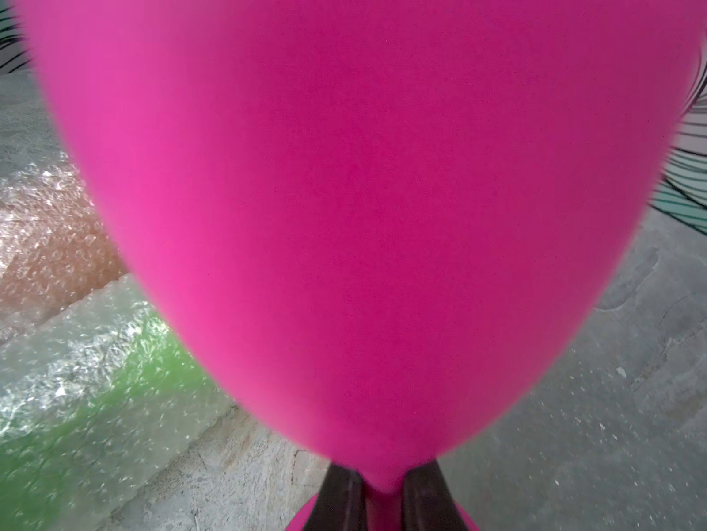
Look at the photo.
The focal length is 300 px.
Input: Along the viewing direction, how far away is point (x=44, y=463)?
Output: 147 millimetres
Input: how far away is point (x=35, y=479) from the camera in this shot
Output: 147 millimetres
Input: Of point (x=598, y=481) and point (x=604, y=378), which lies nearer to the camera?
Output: Point (x=598, y=481)
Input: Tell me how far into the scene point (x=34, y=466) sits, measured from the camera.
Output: 145 millimetres
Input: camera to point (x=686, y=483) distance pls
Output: 204 millimetres
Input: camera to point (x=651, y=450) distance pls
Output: 216 millimetres
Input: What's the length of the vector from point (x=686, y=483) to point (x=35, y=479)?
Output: 402 millimetres
